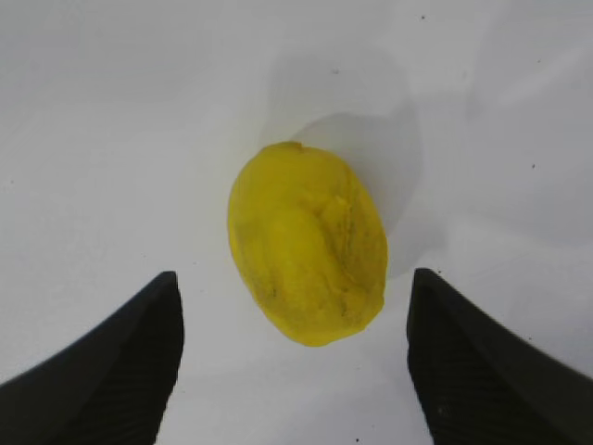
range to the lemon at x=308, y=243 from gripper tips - 2.8 cm
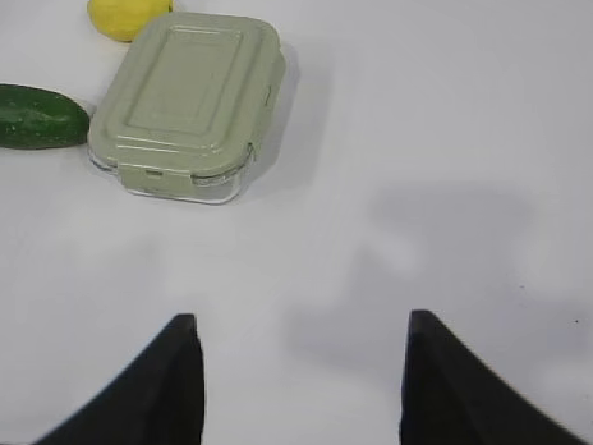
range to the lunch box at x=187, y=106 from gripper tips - 30.8 cm
